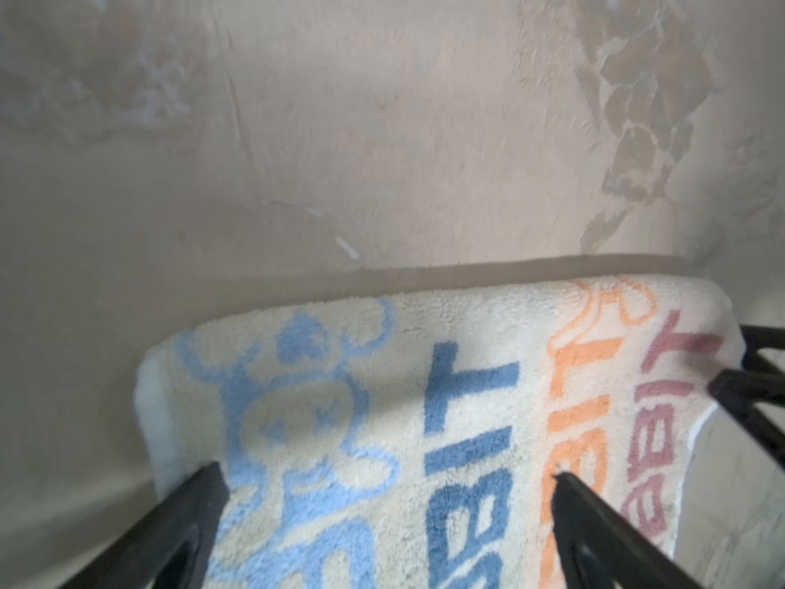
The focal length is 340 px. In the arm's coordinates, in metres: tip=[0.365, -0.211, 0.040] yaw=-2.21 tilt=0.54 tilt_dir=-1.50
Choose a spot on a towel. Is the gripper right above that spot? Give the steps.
Towel: pixel (392, 420)
Going straight down, the gripper lands at: (362, 461)
Error right in the image ≈ 0.011 m
Error up in the image ≈ 0.011 m
Image right, in the arm's axes = (cos(yaw), sin(yaw)) = (cos(-2.21), sin(-2.21)) = (-0.597, -0.803)
Image up, in the arm's axes = (-sin(yaw), cos(yaw)) = (0.803, -0.597)
Move = error right × image right + error up × image up = 0.011 × (-0.597, -0.803) + 0.011 × (0.803, -0.597) = (0.002, -0.015) m
Target = tip + move = (0.365, -0.211) + (0.002, -0.015) = (0.367, -0.226) m
Distance to move = √(0.002² + (-0.015)²) = 0.015 m
Lined up (within 0.02 m)? 0.015 < 0.02, so yes
